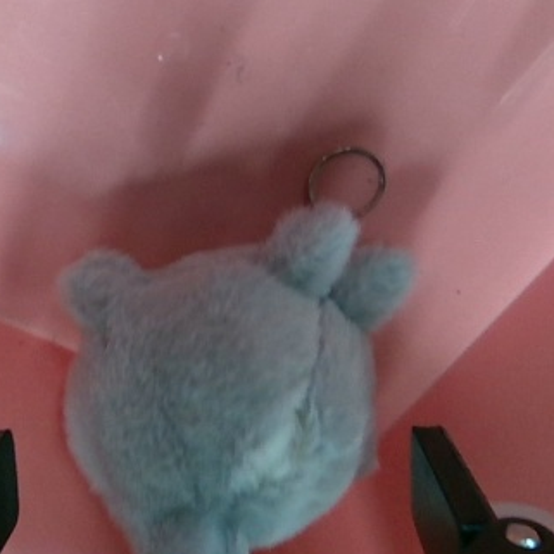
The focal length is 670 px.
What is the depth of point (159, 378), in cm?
17.1
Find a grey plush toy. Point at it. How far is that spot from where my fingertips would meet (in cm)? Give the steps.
Where the fingertips would meet: at (213, 439), depth: about 16.4 cm
Grey plush toy: at (221, 427), depth: about 16.5 cm
Forward = object depth - fingertip depth = 16.5 - 16.4 = 0.1 cm
Right of the fingertips: about 0.2 cm
Down from the fingertips: about -0.2 cm
Total distance = sqrt(forward^2 + right^2 + down^2) = sqrt(0.1^2 + 0.2^2 + (-0.2)^2) = 0.3 cm
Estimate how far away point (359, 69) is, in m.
0.192
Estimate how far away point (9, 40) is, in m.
0.178
